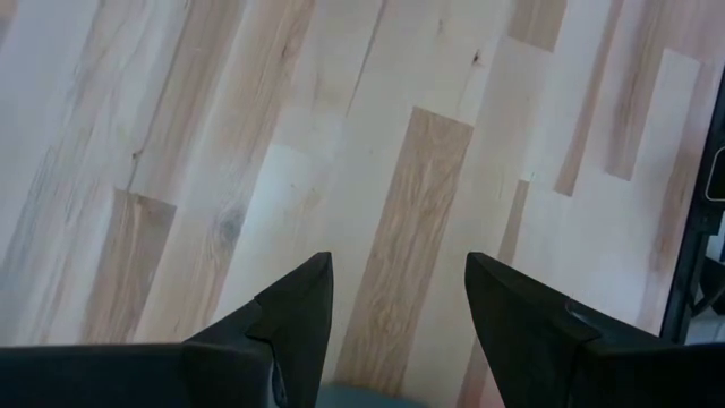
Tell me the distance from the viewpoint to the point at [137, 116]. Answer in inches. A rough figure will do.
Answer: around 9 inches
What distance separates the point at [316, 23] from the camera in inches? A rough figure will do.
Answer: around 10 inches
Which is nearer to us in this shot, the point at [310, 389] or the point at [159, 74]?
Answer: the point at [310, 389]
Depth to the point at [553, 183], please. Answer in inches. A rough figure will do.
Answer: around 11 inches
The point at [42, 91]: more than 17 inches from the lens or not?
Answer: no
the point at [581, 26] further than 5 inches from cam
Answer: yes
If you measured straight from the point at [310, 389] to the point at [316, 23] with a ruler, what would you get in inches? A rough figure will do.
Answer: around 10 inches
